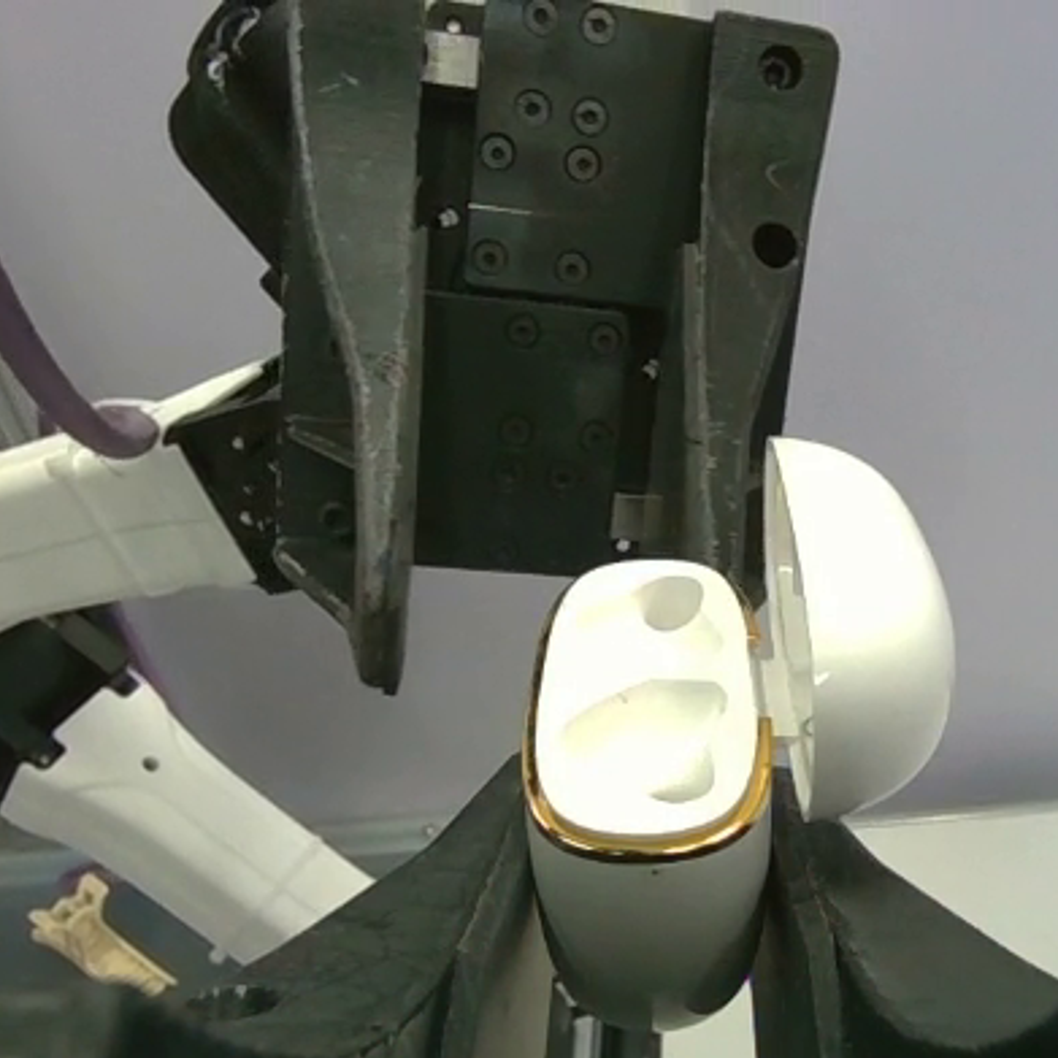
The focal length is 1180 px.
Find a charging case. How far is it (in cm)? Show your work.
Pixel: (696, 704)
Edge pixels: (544, 922), (897, 494)
Apparent span = sqrt((897 - 544)**2 + (922 - 494)**2) = 555 px
Real span ~ 5.5 cm
Depth = focal length * real span / apparent span = 1180 * 5.5 / 555 = 11.7 cm
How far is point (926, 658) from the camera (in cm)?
11.4
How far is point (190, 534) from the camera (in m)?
0.362
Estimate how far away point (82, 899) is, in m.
0.766
